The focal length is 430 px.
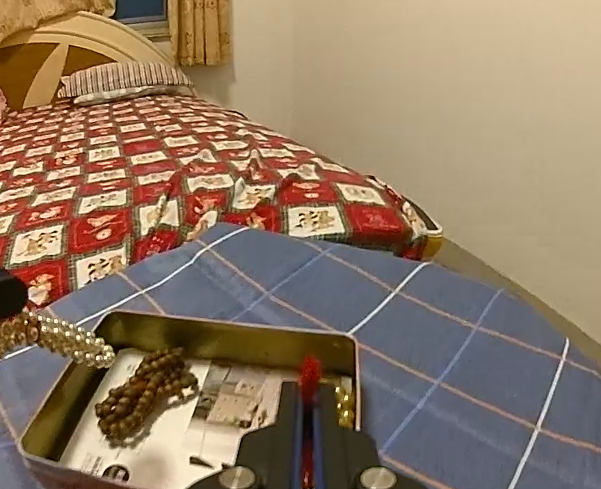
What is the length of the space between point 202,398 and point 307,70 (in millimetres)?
2359

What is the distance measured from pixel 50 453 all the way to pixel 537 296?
1505mm

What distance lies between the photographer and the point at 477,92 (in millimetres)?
1402

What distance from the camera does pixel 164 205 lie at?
58.8cm

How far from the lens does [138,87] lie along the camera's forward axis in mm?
1803

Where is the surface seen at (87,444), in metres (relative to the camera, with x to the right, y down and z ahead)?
(-0.150, 0.136, 0.247)

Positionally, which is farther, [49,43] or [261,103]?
[261,103]

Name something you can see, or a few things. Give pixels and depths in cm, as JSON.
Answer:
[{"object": "open tin", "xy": [245, 338], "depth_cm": 31.7}]

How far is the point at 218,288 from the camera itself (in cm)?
42.3

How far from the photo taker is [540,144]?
4.007ft

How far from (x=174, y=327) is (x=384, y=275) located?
233mm

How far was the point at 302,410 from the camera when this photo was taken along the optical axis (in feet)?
0.349

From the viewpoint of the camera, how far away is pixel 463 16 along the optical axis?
135.4 cm

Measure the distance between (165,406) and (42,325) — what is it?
14.0cm

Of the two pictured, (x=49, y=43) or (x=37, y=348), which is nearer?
(x=37, y=348)

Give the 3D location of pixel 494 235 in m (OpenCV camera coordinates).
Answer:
(0.720, -0.044, 1.469)

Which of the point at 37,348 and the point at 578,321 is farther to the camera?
the point at 578,321

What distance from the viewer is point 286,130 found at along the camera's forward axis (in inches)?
105.86
